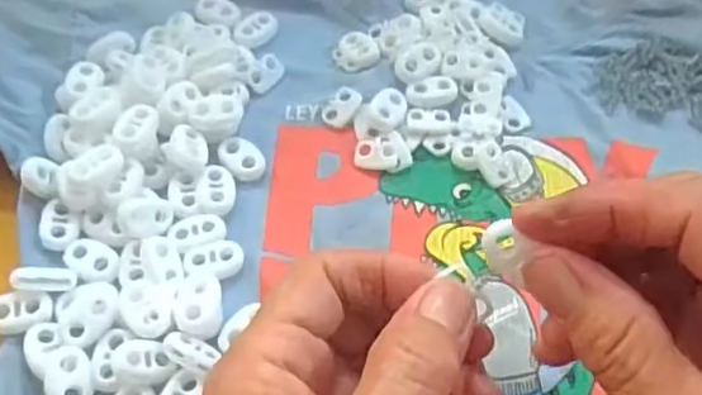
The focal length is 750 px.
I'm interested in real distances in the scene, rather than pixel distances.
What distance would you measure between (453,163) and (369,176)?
0.035 meters

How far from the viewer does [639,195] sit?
0.609 ft

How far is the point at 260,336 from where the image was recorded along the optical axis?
8.04 inches

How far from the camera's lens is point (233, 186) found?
11.85 inches

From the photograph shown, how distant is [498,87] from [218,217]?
0.430 ft

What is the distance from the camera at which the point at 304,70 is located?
337mm

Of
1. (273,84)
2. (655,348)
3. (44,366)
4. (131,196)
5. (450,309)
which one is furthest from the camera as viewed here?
(273,84)

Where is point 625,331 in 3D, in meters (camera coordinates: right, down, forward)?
(0.069, 0.033, 0.187)

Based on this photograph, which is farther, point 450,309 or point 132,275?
point 132,275

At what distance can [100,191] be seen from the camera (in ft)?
0.938

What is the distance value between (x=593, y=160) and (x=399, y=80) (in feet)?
0.291

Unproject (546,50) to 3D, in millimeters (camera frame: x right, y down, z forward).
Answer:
(90, -68, 343)

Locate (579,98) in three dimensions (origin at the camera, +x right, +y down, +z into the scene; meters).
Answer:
(0.101, -0.044, 0.329)

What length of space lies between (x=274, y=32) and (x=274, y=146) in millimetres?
63

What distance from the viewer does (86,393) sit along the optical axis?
25.3 cm

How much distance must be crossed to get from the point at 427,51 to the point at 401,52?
0.012 metres

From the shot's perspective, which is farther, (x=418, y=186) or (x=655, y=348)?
(x=418, y=186)

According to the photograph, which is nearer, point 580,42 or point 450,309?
point 450,309

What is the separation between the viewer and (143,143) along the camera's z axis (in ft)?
0.978

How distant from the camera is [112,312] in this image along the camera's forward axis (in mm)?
265

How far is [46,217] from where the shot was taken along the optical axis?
287 mm

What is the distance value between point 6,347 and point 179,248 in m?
0.068

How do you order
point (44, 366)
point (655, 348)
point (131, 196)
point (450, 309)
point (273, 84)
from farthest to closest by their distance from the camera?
point (273, 84) > point (131, 196) > point (44, 366) > point (450, 309) > point (655, 348)
